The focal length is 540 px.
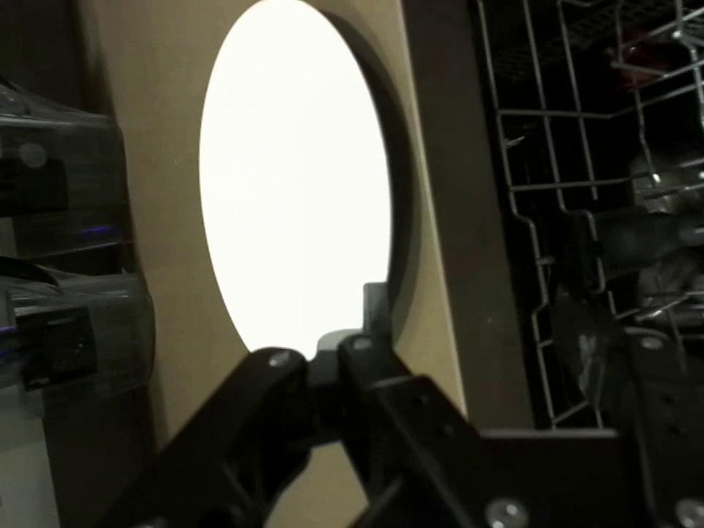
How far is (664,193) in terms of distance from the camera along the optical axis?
42.3 cm

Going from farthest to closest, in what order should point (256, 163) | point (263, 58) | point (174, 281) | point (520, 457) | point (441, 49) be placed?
1. point (174, 281)
2. point (256, 163)
3. point (263, 58)
4. point (441, 49)
5. point (520, 457)

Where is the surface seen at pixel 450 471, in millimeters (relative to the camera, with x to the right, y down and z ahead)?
(14, 30, 76)

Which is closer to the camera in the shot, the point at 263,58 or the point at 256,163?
the point at 263,58

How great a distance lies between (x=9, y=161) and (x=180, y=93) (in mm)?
243

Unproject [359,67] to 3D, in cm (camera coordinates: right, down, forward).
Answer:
(0.3, -8.2, 22.5)

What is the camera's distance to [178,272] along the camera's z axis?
0.513m

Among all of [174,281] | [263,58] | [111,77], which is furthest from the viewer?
[111,77]

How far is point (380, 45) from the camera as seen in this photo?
0.224 m

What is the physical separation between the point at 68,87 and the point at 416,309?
0.714 m

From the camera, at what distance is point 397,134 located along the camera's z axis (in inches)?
8.77

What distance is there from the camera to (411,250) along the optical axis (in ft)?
0.735

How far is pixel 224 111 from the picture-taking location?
331 mm

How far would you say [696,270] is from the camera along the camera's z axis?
1.365 feet

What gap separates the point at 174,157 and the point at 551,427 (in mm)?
377

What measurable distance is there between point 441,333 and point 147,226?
0.442m

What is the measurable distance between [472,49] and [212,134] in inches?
7.04

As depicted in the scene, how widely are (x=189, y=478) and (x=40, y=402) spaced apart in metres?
0.589

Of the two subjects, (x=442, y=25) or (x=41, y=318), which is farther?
(x=41, y=318)

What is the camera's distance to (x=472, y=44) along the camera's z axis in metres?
0.231

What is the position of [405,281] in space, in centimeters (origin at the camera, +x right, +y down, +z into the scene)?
(2.3, 0.7, 22.8)

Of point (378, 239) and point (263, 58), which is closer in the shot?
point (378, 239)

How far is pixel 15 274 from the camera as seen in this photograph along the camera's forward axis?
51.0 centimetres
